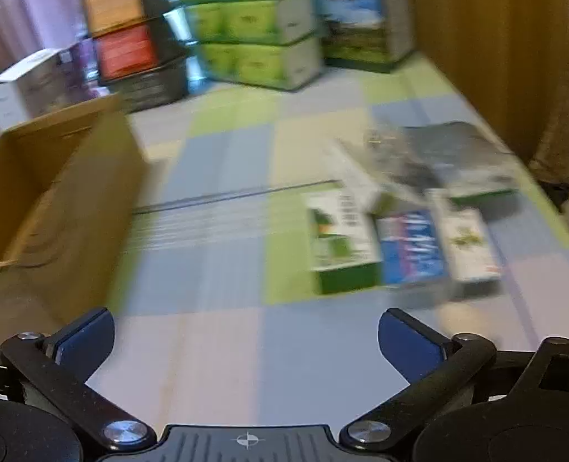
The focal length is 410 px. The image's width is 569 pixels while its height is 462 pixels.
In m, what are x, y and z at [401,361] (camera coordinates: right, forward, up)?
(0.033, 0.110, -0.036)

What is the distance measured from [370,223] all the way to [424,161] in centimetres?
10.4

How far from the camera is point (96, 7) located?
0.624 meters

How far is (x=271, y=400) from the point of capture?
29.7cm

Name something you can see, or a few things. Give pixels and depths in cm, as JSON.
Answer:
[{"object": "checked tabletop", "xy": [226, 156], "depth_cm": 57.8}, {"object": "brown cardboard box", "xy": [26, 211], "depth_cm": 56.1}]

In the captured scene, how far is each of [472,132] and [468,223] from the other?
12.1 centimetres

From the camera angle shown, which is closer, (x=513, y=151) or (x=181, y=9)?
(x=181, y=9)

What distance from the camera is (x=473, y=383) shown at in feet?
0.249

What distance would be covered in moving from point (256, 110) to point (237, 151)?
0.124m

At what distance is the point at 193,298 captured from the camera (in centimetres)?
39.2

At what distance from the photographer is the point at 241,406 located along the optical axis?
29.7 centimetres

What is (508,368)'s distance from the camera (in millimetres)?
79

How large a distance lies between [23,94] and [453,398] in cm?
75.6

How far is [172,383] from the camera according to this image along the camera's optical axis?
12.59 inches

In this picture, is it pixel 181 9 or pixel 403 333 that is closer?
pixel 403 333

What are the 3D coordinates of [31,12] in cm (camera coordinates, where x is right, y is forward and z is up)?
(-105.1, 133.8, 92.3)

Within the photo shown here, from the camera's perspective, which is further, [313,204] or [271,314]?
[313,204]

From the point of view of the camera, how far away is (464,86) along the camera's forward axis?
2.889 feet
